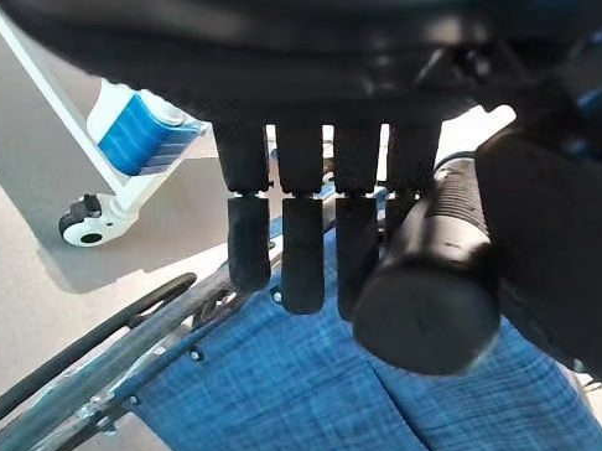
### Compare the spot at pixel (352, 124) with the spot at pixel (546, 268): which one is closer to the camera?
spot at pixel (546, 268)

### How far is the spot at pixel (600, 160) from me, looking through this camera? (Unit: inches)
1.9

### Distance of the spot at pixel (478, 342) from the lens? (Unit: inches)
2.4

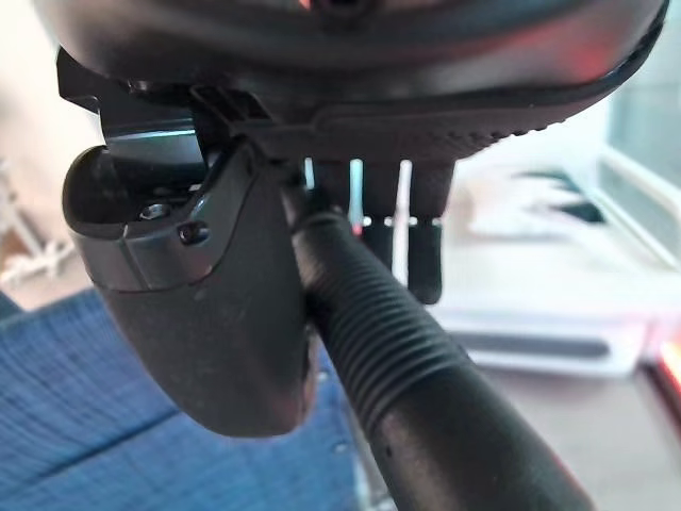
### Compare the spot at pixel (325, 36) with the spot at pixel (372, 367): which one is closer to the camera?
spot at pixel (325, 36)

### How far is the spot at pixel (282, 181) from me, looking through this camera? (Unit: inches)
4.3

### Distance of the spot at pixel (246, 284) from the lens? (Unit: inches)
2.5

